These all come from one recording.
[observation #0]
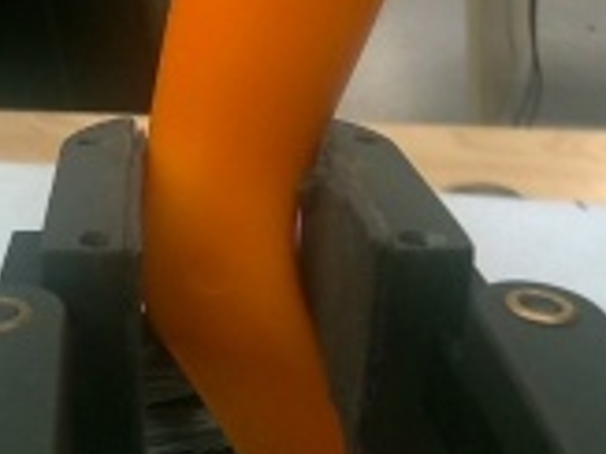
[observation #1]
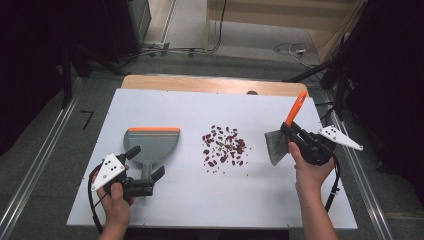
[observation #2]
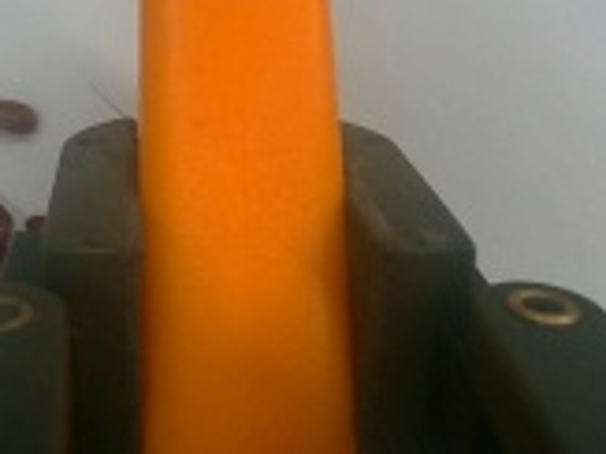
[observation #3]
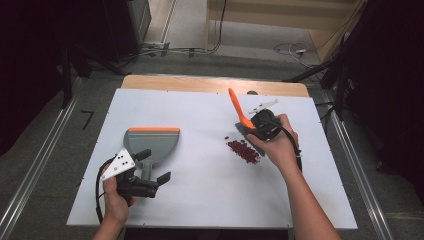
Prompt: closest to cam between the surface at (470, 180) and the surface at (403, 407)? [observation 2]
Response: The surface at (403, 407) is in front.

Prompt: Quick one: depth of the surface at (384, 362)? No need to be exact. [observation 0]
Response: About 8 cm from the camera.

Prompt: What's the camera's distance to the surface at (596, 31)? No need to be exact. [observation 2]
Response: Roughly 23 cm from the viewpoint.

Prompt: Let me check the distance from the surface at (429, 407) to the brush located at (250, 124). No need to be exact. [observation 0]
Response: Approximately 3 cm.

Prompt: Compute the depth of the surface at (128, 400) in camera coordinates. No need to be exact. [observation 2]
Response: The camera is 8 cm from the surface at (128, 400).

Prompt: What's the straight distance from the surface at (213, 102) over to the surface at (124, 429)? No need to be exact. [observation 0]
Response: It comes to 3 cm.

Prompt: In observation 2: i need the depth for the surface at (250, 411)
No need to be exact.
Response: Close to 8 cm.

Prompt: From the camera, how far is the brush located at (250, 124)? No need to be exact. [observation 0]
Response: Close to 8 cm.

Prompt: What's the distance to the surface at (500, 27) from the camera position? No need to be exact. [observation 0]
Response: Maybe 157 cm.

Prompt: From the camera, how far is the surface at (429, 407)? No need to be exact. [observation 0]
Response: It's about 8 cm away.

